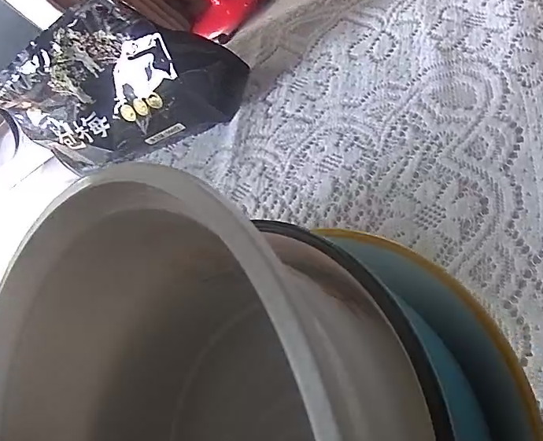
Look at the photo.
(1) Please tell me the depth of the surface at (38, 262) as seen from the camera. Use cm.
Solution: Depth: 14.5 centimeters.
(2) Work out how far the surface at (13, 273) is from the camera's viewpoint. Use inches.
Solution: The surface at (13, 273) sits about 5.7 inches away.
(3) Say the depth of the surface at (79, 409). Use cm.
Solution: It's about 15.7 centimeters away.
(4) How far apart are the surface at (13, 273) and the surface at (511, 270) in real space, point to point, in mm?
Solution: That's roughly 217 millimeters.
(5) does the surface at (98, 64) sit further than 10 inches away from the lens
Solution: Yep
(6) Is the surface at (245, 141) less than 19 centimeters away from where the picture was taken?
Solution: Nope
